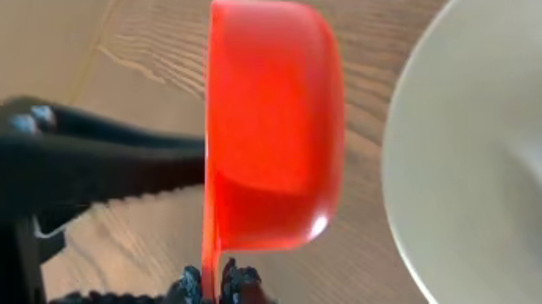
Report the longest visible dimension of the scoop @ (276, 92). Report lengths in inches.
2.1 inches
For my lab report, what is the width of the scoop @ (276, 92) in inches?
1.0 inches
I'd like the distance from the camera to the scoop @ (276, 92). Report lengths in inches.
3.9 inches
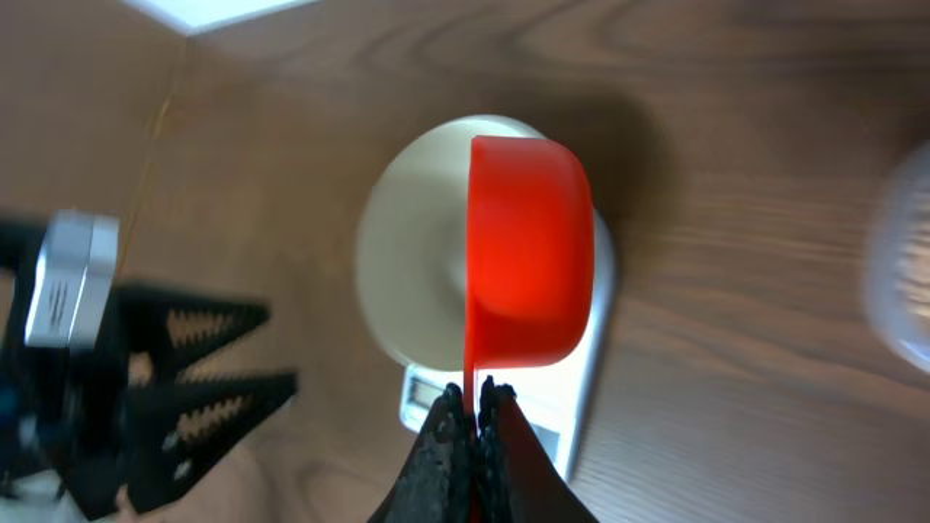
I'd like the distance from the camera to the white scale. Report lengths in inches.
12.9 inches
